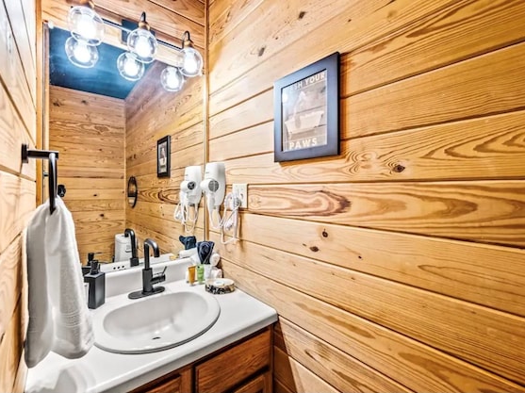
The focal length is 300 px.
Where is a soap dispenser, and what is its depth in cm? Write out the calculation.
Position in the image: (95, 286)
Edge pixels: (94, 260), (96, 307)
Size in pixels = sqrt((96 - 94)**2 + (307 - 260)**2) = 47 px
Physical size ~ 15.8 cm
Depth = focal length * physical size / size in pixels = 300 * 15.8 / 47 = 100.9 cm
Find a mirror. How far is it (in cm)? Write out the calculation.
Position in the image: (114, 142)
Edge pixels: (101, 44), (114, 255)
Size in pixels = sqrt((114 - 101)**2 + (255 - 44)**2) = 211 px
Physical size ~ 83.2 cm
Depth = focal length * physical size / size in pixels = 300 * 83.2 / 211 = 118.3 cm
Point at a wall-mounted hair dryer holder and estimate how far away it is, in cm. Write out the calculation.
Position in the image: (214, 185)
Edge pixels: (213, 210), (214, 162)
Size in pixels = sqrt((214 - 213)**2 + (210 - 162)**2) = 48 px
Physical size ~ 19.9 cm
Depth = focal length * physical size / size in pixels = 300 * 19.9 / 48 = 124.4 cm
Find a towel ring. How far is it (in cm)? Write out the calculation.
Position in the image: (51, 169)
Edge pixels: (25, 143), (54, 210)
Size in pixels = sqrt((54 - 25)**2 + (210 - 143)**2) = 73 px
Physical size ~ 16.0 cm
Depth = focal length * physical size / size in pixels = 300 * 16.0 / 73 = 65.8 cm
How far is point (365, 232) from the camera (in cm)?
79.6
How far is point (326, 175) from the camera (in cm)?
88.0
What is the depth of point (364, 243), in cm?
79.8
